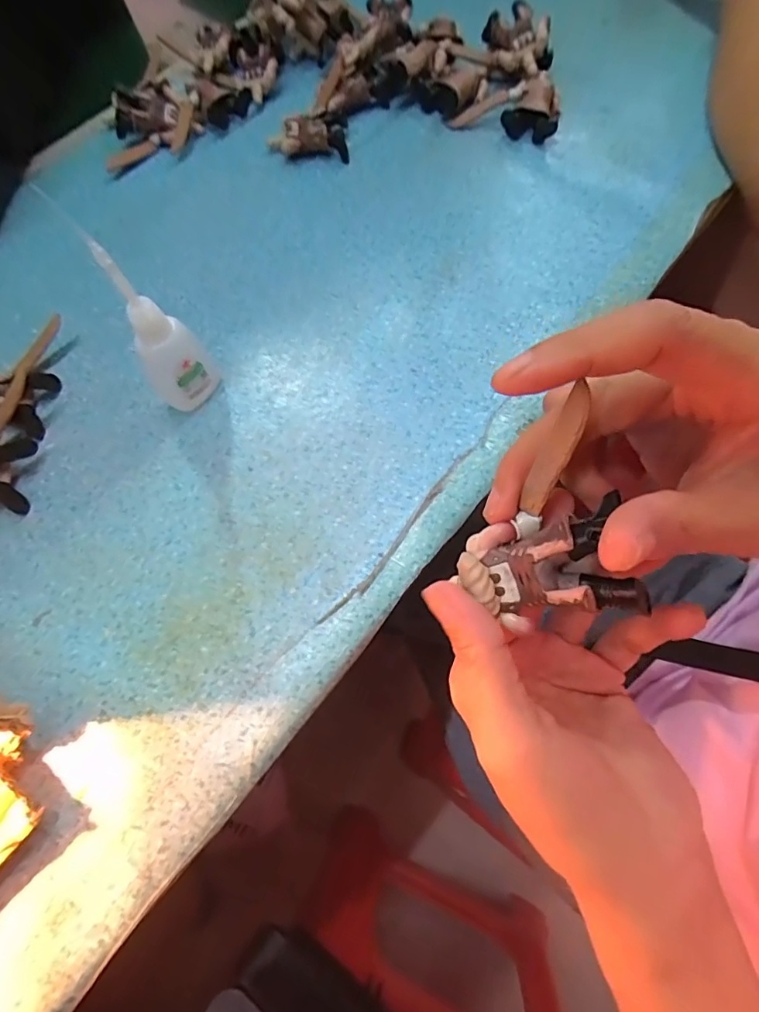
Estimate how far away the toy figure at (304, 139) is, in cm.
35.3
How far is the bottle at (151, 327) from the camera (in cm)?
23.4
